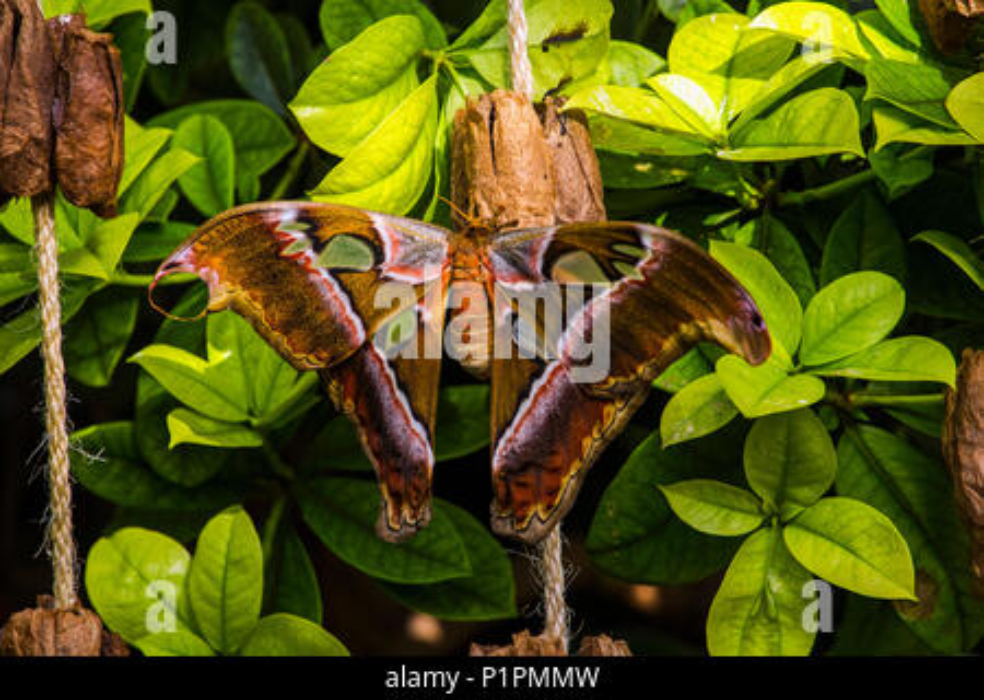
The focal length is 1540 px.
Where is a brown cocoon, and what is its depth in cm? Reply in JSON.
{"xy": [88, 114], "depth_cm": 46.9}
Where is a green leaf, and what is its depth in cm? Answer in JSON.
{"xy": [366, 547], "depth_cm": 53.9}
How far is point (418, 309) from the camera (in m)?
0.452
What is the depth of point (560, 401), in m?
0.447
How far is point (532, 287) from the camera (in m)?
0.444
